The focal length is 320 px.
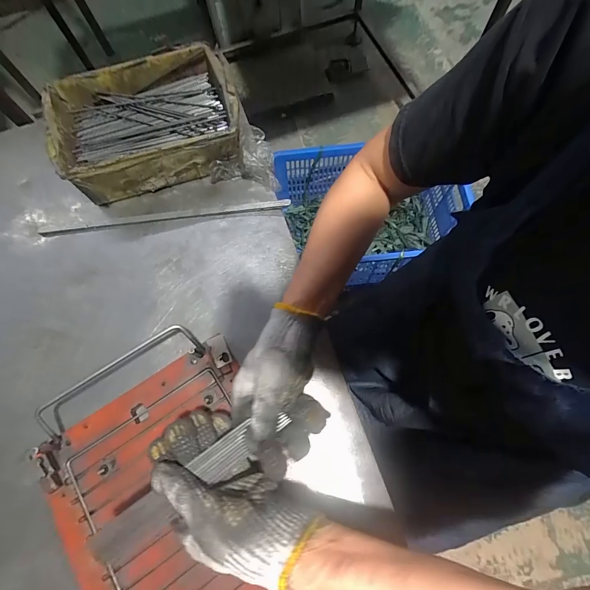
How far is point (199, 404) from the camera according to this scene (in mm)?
373

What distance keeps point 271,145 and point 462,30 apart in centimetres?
99.0

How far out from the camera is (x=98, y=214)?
0.467m

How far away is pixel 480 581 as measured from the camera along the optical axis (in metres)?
0.233

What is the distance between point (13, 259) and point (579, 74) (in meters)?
0.620

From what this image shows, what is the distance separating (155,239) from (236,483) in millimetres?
335

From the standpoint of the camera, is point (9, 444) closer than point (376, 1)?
Yes

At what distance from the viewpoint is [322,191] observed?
3.896ft

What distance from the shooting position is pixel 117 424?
0.367 meters

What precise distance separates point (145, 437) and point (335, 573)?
241mm

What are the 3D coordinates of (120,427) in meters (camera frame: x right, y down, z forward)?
(-0.201, 0.152, 0.366)

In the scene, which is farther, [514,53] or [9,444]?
[9,444]

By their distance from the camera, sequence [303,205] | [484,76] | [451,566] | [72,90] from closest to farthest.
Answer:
1. [484,76]
2. [451,566]
3. [72,90]
4. [303,205]

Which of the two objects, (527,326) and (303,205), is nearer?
(527,326)

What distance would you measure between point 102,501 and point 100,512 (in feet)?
0.035

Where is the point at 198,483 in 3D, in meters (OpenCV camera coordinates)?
(-0.085, 0.166, 0.281)

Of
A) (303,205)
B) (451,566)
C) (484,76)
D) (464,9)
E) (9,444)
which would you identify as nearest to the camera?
(484,76)

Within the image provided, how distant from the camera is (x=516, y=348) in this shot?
271 millimetres

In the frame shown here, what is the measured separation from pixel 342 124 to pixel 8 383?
1.427m

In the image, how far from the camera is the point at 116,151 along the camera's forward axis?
44.1cm

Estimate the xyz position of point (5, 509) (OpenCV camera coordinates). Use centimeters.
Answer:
(-32.7, 24.3, 35.9)

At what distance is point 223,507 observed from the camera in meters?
0.257

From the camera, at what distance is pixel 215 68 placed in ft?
1.503
